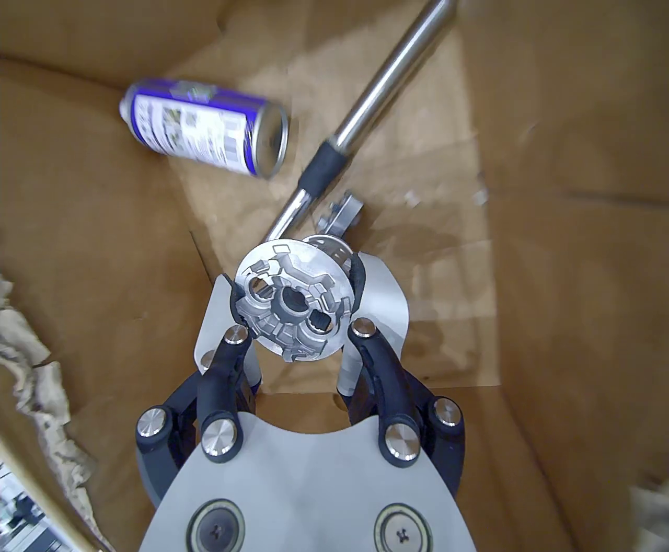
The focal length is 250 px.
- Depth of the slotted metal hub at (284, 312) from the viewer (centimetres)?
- 11.0 centimetres
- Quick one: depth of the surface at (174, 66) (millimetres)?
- 170 millimetres
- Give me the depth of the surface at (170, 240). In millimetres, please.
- 196 millimetres
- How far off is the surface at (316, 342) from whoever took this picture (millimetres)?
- 110 millimetres
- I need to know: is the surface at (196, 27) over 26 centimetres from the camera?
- nope
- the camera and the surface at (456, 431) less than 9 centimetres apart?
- yep
